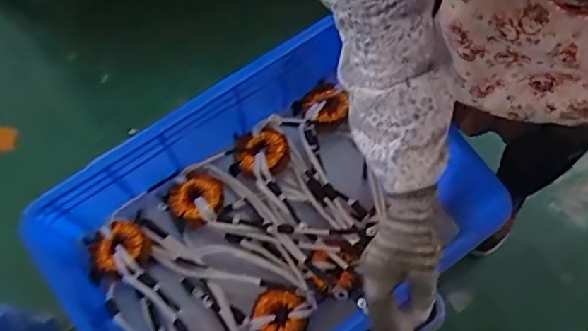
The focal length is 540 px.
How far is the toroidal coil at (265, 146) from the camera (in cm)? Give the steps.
Edge pixels: (234, 150), (289, 150)
Actual size ≈ 9.7 cm
Size in the image = 289 - 234 = 55 px
Depth = focal length × actual size / size in the image = 540 × 9.7 / 55 = 95.2 cm
